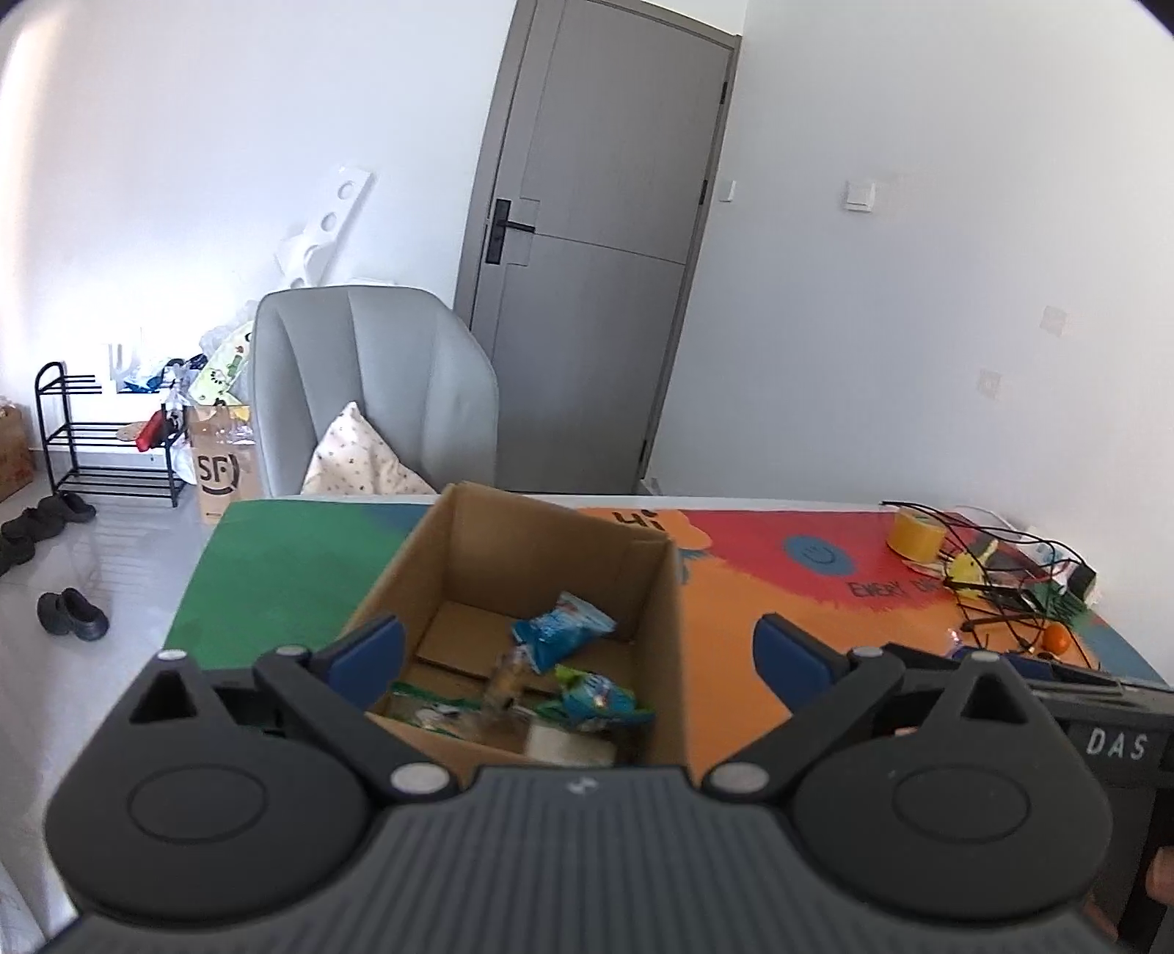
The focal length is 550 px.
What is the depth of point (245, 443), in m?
1.442
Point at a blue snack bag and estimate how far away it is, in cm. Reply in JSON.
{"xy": [562, 635], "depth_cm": 35.5}
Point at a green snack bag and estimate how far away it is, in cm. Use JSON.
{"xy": [426, 710], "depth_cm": 27.4}
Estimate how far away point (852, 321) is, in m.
1.243
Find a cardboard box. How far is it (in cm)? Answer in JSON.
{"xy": [470, 580], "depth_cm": 39.1}
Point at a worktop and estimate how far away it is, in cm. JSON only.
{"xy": [742, 588], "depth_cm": 51.2}
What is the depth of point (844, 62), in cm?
111.0
